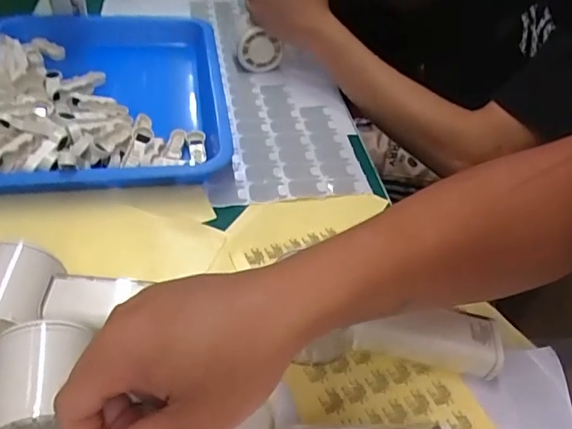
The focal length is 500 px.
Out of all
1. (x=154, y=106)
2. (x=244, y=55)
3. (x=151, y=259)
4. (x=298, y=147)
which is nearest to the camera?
(x=151, y=259)

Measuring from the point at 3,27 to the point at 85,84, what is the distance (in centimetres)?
14.9

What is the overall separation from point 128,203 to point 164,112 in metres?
0.405

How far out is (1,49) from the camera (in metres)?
0.556

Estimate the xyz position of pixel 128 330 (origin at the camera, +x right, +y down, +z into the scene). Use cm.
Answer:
(-7.1, 5.3, 22.8)

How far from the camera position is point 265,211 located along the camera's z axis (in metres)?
0.439

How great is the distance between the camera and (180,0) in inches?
31.65

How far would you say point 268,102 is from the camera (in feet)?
1.902

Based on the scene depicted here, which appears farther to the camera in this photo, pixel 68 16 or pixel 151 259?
pixel 68 16

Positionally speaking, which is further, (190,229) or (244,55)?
(244,55)

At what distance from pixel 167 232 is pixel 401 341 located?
0.205 m

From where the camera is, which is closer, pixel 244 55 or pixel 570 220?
pixel 570 220

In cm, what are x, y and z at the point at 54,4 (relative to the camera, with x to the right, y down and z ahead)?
(-29.5, -26.7, 64.3)

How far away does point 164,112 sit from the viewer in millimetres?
796

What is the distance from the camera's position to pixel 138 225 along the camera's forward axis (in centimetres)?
41.6

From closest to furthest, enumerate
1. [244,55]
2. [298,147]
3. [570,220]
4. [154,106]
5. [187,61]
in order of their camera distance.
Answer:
[570,220]
[298,147]
[244,55]
[187,61]
[154,106]

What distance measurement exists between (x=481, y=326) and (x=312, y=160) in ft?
0.783

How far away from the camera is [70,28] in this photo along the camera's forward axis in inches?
25.55

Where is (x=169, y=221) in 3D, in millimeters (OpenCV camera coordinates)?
(-97, 6, 417)

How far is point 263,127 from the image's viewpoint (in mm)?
543

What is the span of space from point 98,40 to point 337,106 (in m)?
0.335

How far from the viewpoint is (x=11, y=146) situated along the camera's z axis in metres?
0.410

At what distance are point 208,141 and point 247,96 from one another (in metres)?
0.115
